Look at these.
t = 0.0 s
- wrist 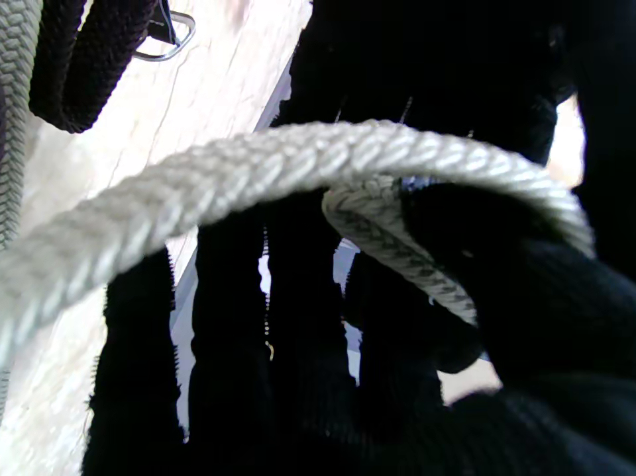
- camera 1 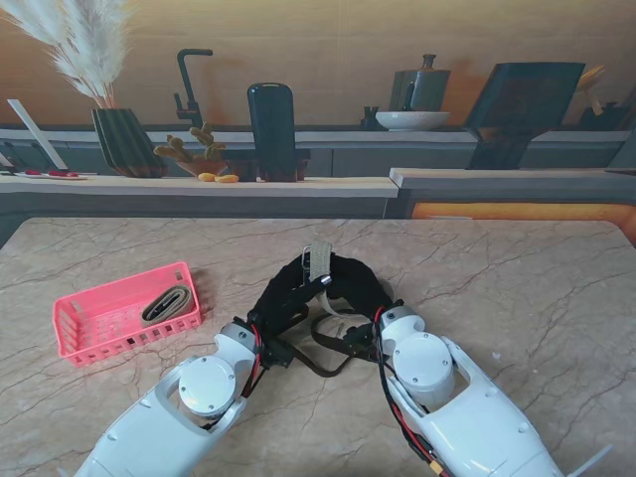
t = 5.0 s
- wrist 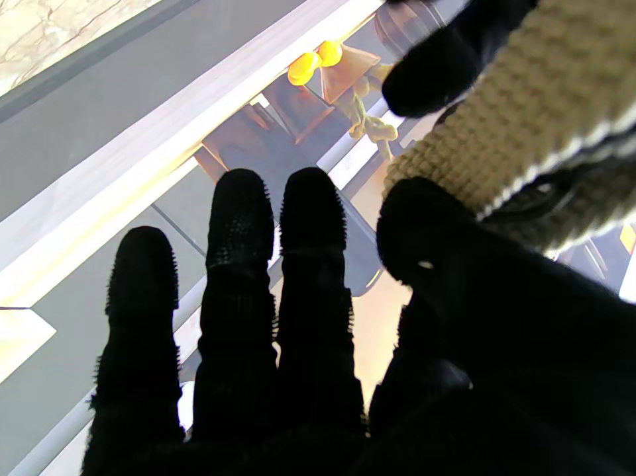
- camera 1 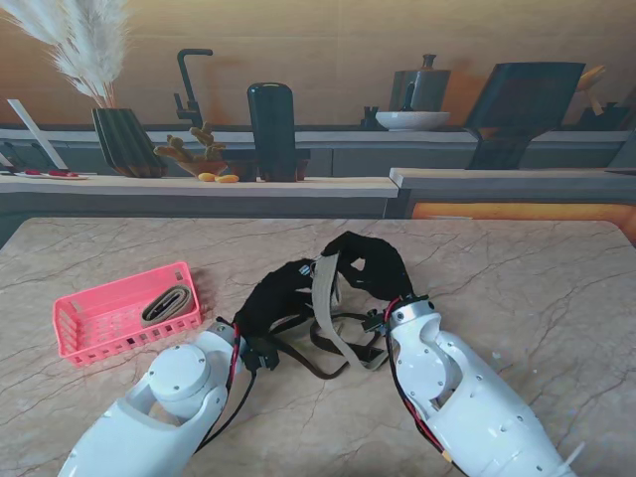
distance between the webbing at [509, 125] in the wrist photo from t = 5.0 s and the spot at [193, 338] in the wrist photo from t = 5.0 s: 34 cm.
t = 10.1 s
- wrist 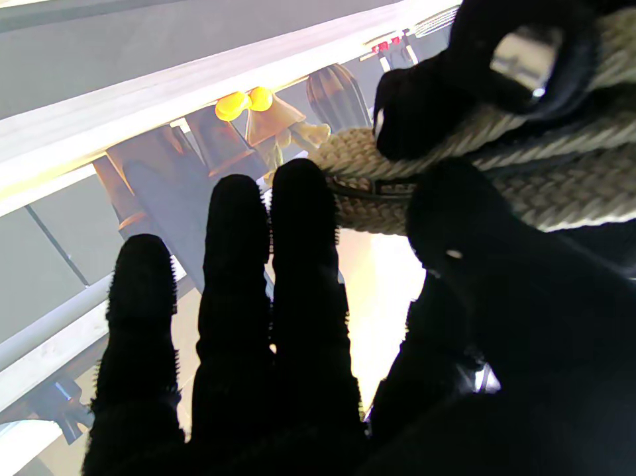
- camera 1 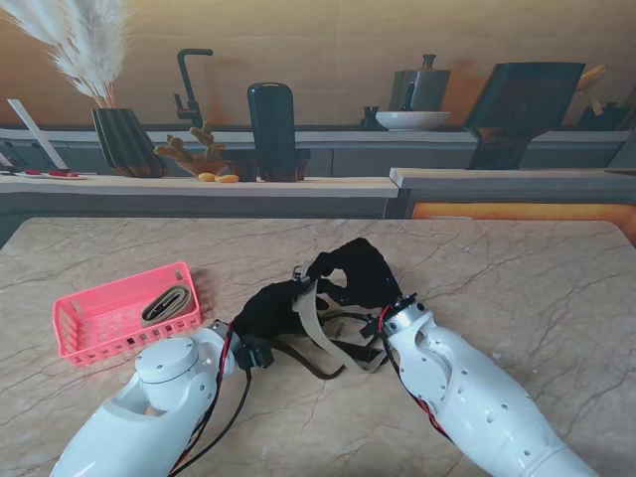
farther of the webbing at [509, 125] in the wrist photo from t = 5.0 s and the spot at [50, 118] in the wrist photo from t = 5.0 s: The spot at [50, 118] in the wrist photo from t = 5.0 s.
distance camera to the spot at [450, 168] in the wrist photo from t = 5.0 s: 9 cm.
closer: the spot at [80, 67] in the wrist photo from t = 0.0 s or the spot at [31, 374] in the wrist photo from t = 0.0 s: The spot at [80, 67] in the wrist photo from t = 0.0 s.
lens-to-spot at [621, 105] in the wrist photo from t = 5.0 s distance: 6 cm.
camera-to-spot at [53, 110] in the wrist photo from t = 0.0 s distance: 15 cm.
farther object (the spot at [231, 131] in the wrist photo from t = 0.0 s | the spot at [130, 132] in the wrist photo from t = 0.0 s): The spot at [231, 131] in the wrist photo from t = 0.0 s.
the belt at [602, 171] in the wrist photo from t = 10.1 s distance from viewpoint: 9 cm.
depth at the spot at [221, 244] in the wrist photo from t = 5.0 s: 10 cm.
